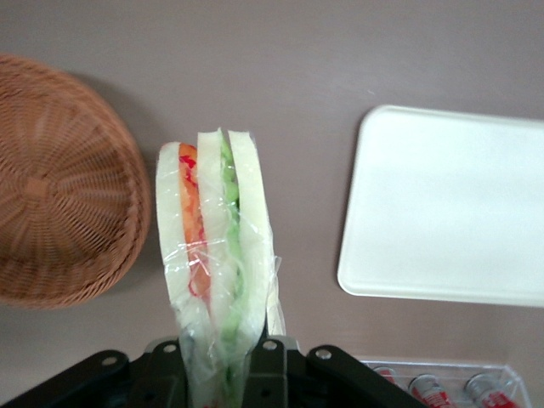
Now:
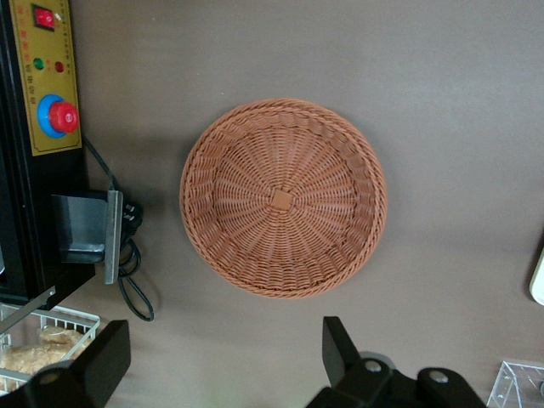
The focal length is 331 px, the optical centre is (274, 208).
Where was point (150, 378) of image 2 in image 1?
out of view
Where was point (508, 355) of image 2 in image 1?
hidden
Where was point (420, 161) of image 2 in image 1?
hidden
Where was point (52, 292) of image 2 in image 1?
out of view
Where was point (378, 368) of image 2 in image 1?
on the gripper
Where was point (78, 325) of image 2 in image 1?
out of view
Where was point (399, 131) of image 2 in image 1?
[172, 102]
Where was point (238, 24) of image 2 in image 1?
out of view
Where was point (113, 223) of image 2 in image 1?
out of view
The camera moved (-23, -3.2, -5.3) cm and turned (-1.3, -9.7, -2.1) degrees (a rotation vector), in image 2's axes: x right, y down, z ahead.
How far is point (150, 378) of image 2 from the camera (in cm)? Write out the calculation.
Same point in image 1: out of view, so can't triangulate
Depth by eye ≈ 66.3 cm
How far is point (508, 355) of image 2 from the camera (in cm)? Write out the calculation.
Same point in image 1: hidden, so can't triangulate
Depth by eye ≈ 55.3 cm
